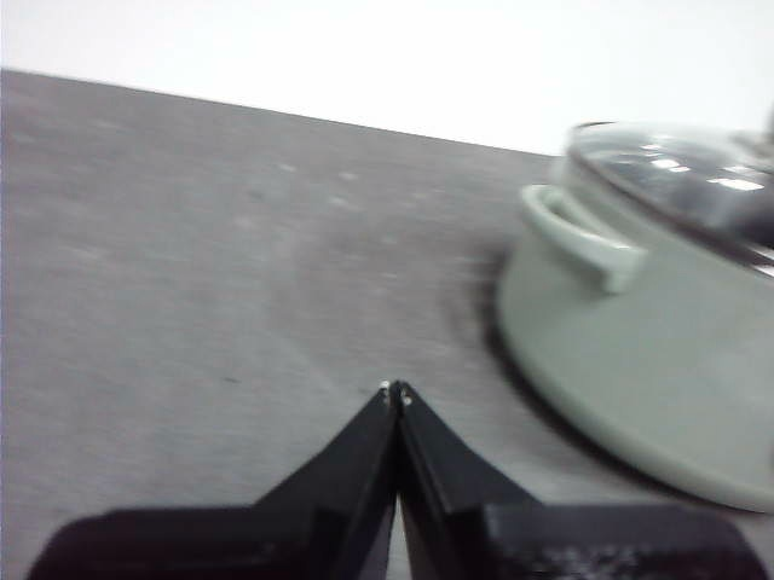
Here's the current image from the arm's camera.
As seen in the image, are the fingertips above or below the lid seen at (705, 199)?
Below
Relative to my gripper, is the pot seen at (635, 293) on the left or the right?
Right
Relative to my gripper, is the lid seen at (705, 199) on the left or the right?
Right
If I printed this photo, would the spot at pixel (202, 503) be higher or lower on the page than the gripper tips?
Lower
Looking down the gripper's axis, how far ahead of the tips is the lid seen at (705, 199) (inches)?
10.1 in
